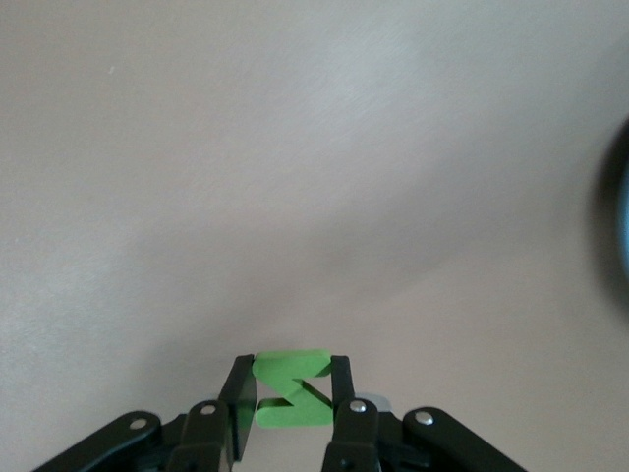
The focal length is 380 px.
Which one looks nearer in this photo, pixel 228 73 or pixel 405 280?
pixel 228 73

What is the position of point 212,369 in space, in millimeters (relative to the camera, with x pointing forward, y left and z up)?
(236, 65, -82)

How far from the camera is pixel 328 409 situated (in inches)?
6.30

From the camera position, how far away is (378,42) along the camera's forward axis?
0.718ft

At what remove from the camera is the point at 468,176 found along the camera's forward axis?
23.4cm

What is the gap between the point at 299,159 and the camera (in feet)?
0.73

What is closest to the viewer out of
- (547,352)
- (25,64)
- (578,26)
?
(25,64)

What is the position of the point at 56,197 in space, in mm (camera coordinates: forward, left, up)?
(214, 148, 23)

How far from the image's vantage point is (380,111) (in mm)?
224

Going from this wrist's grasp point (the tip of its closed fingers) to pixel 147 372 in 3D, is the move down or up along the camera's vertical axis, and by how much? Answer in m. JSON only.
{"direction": "down", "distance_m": 0.023}

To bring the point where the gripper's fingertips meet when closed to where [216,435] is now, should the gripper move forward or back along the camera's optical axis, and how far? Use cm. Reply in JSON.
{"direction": "back", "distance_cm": 6.2}

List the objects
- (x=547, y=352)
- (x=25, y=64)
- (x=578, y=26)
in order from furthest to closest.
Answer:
(x=547, y=352)
(x=578, y=26)
(x=25, y=64)

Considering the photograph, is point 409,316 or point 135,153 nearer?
point 135,153

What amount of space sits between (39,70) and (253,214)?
0.14 m

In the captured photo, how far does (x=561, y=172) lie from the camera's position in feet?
0.79

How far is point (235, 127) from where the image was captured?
0.22 m

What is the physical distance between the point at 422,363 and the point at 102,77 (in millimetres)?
256

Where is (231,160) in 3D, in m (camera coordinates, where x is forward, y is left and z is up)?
(0.220, 0.049, 0.044)

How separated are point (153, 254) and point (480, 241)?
0.20 metres

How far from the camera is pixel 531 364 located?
25.5 cm

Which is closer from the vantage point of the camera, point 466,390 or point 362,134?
point 362,134

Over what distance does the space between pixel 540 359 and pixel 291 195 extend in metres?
0.20

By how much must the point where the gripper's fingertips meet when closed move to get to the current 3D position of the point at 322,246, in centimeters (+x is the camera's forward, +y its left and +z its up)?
(6.8, -1.5, 5.4)

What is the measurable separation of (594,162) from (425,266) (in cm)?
12.7

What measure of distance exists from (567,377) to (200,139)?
286 millimetres

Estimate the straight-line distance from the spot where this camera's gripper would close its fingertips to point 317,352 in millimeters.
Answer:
17

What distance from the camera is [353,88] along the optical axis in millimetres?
221
